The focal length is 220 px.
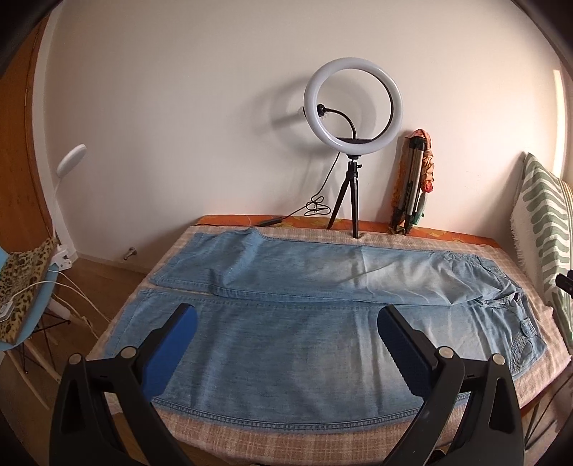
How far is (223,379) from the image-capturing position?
26.4 cm

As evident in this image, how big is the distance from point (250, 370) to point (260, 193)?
21.03 inches

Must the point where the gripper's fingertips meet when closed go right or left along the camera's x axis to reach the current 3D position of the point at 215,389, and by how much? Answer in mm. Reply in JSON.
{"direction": "left", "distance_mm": 97}

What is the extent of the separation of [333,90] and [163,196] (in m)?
0.69

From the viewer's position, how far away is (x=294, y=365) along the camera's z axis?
0.29 metres

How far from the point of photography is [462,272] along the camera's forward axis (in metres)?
0.44

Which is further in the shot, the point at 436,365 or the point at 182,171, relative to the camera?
the point at 182,171

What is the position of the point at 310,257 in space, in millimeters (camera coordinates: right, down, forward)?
(60, 36, 518)

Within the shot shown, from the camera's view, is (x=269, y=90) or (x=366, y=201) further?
(x=366, y=201)

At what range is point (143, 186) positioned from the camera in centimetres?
72.7

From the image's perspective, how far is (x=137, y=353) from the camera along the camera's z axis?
0.06 m

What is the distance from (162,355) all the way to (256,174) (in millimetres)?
643

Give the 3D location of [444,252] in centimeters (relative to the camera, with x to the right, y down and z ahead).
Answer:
(46.6, 2.8, 52.3)

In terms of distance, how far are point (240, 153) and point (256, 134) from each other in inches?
3.12

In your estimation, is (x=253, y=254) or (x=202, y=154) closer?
(x=253, y=254)

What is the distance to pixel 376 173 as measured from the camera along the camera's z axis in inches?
23.53

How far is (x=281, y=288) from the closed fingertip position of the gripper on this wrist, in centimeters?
29.9

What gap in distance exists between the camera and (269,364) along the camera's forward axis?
11.41 inches

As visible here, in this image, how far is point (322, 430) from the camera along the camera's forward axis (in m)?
0.20

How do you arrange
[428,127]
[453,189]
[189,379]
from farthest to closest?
[453,189]
[428,127]
[189,379]

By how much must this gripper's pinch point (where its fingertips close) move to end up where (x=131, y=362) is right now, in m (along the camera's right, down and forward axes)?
(-0.054, 0.008, -0.075)

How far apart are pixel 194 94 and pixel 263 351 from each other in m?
0.70

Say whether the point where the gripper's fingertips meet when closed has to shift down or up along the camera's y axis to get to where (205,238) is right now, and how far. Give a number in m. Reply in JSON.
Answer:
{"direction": "up", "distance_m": 0.047}

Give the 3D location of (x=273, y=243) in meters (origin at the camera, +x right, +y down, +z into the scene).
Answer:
(-0.030, 0.003, 0.571)

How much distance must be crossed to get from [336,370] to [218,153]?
25.60 inches

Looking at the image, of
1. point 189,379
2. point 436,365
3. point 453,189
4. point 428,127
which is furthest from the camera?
point 453,189

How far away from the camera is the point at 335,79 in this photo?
1.520 feet
